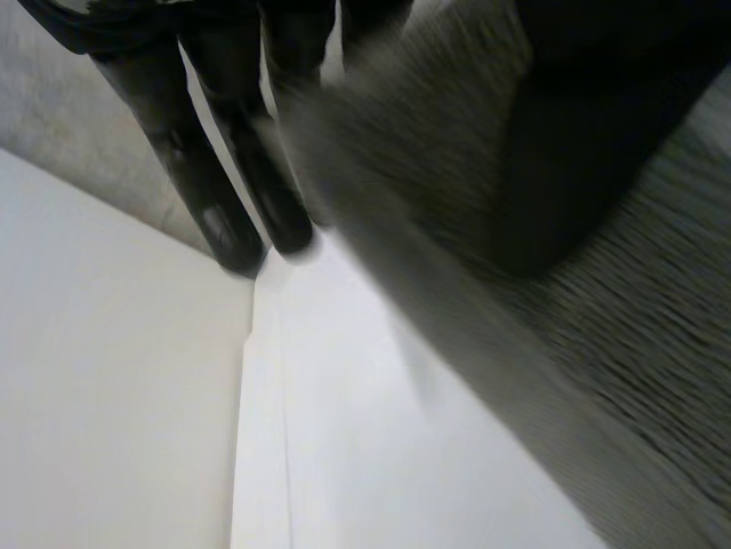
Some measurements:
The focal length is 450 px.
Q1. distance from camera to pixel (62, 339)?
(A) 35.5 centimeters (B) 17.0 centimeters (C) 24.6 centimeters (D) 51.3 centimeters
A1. A

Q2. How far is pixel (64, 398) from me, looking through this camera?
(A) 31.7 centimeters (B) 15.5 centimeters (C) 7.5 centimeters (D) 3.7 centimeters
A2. A

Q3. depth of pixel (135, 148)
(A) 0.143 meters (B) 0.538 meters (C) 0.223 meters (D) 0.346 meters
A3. B

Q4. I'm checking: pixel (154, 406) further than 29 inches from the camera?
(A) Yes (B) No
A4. B

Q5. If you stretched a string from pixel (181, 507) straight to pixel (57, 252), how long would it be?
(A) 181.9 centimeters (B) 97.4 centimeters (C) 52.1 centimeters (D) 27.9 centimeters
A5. D

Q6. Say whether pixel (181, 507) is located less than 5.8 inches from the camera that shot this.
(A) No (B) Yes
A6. A

